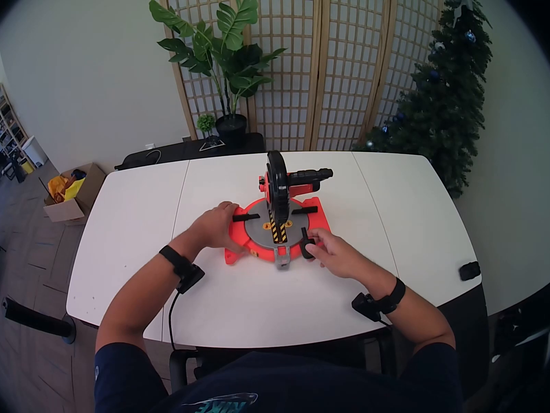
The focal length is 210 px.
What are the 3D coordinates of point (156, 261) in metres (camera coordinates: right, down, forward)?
(-0.213, 0.099, 0.329)

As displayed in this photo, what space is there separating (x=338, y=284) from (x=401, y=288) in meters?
0.172

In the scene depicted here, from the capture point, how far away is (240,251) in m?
0.448

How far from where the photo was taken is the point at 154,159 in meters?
1.170

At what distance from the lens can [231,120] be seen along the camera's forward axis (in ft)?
3.620

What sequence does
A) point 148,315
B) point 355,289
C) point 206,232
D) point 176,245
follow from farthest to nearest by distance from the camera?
point 355,289, point 206,232, point 176,245, point 148,315

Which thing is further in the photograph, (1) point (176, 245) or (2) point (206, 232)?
(2) point (206, 232)

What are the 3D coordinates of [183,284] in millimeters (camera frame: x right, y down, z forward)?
(-181, 155, 371)

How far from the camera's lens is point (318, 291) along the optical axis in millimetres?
451

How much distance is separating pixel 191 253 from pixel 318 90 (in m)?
1.142

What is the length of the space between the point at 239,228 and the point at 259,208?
74 mm

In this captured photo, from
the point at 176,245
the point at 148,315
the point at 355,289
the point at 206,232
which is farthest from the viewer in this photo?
the point at 355,289

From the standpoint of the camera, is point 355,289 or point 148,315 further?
point 355,289

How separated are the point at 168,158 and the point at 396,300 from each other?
1.337m

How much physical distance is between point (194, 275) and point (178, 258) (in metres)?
0.063

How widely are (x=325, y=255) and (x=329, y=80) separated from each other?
1.102m

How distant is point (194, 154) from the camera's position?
1182 millimetres

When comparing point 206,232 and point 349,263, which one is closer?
point 349,263

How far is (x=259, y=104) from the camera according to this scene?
3.845ft

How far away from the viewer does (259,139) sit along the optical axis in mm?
1306

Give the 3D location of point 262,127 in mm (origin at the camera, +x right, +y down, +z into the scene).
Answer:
(-73, -512, 1298)

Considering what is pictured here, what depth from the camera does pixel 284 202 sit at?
361mm

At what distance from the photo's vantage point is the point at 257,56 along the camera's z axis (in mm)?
940
